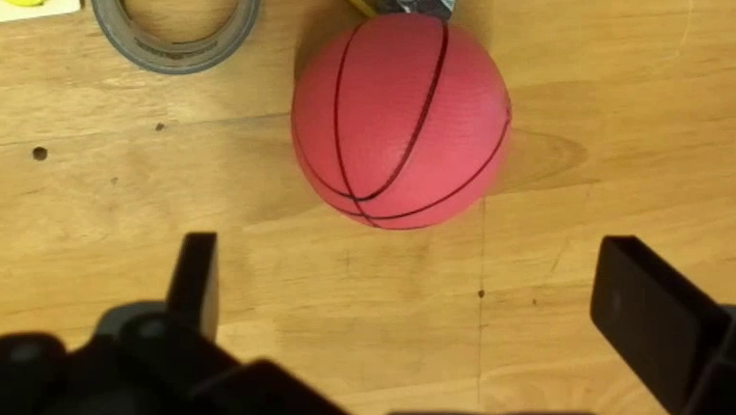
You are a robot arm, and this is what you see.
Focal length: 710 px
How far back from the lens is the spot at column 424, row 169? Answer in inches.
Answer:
Close to 13.8 inches.
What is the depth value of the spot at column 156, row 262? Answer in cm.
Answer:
Roughly 47.3 centimetres from the viewpoint.
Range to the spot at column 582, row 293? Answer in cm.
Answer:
Roughly 55.3 centimetres from the viewpoint.
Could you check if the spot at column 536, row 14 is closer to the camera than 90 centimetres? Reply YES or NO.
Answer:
YES
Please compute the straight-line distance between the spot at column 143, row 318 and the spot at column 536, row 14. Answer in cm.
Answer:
The distance is about 39.1 centimetres.
